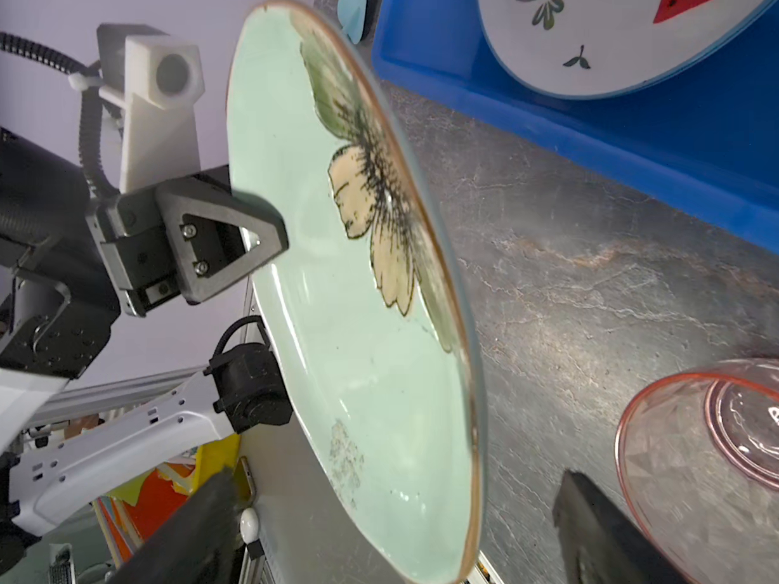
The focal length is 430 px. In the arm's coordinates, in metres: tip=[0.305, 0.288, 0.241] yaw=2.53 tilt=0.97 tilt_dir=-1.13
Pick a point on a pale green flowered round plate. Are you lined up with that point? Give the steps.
Pale green flowered round plate: at (361, 297)
Going straight down, the gripper lands at: (716, 337)
Offset right in the image ≈ -0.085 m
Offset up in the image ≈ 0.029 m
Image right, in the arm's axes = (cos(yaw), sin(yaw)) = (cos(2.53), sin(2.53)) = (-0.819, 0.574)
Image up, in the arm's axes = (-sin(yaw), cos(yaw)) = (-0.574, -0.819)
Move = offset right × image right + offset up × image up = -0.085 × (-0.819, 0.574) + 0.029 × (-0.574, -0.819) = (0.053, -0.073) m
Goal = tip + move = (0.305, 0.288) + (0.053, -0.073) = (0.358, 0.215) m
Length of the move = √(0.053² + (-0.073)²) = 0.090 m
Lined up (within 0.02 m)? 0.090 ≥ 0.02, so no
